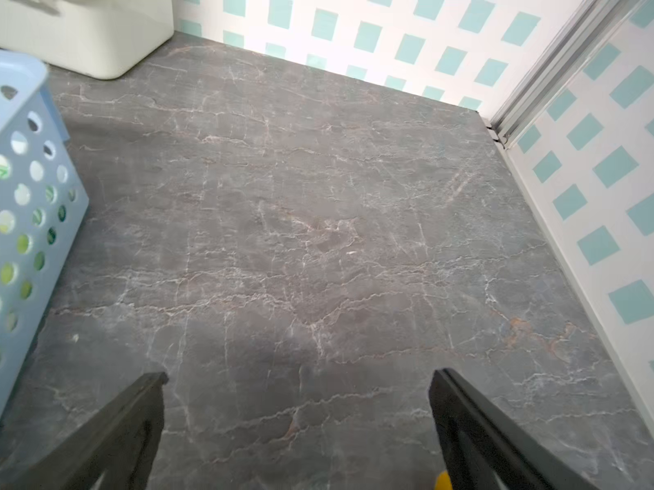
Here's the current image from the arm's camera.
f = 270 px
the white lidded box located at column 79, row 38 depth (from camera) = 213 mm
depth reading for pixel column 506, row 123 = 440 mm
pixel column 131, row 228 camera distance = 169 mm
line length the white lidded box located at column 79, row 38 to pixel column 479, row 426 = 362 mm
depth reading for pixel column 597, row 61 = 351 mm
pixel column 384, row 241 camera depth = 229 mm
